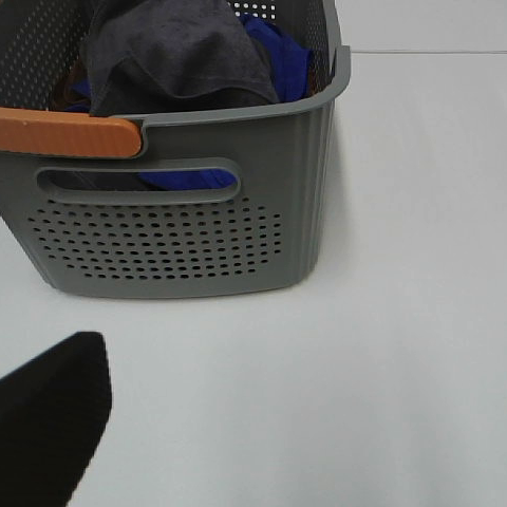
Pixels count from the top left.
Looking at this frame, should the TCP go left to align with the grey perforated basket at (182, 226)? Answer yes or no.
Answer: yes
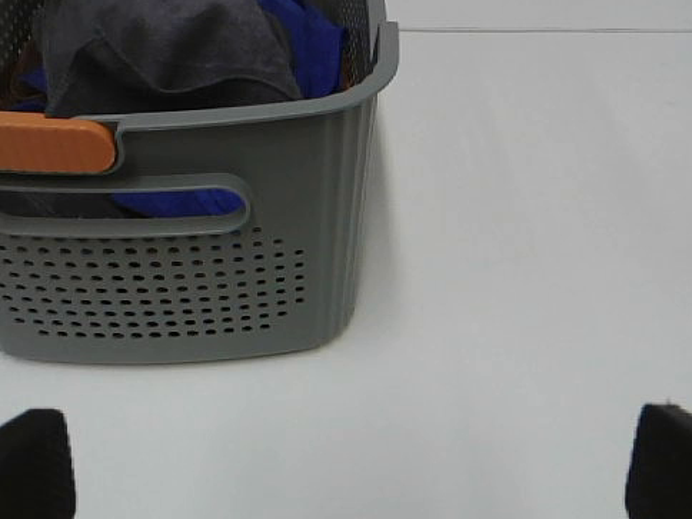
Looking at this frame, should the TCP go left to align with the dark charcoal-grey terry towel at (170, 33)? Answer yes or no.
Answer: yes
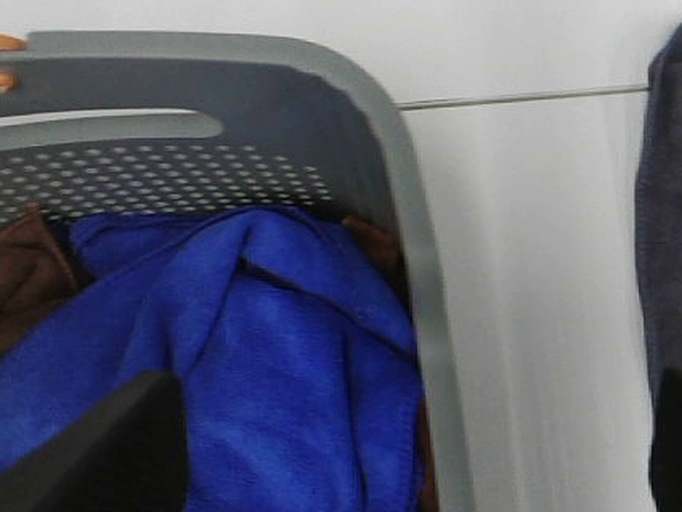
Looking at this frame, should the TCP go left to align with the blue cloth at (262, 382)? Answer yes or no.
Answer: yes
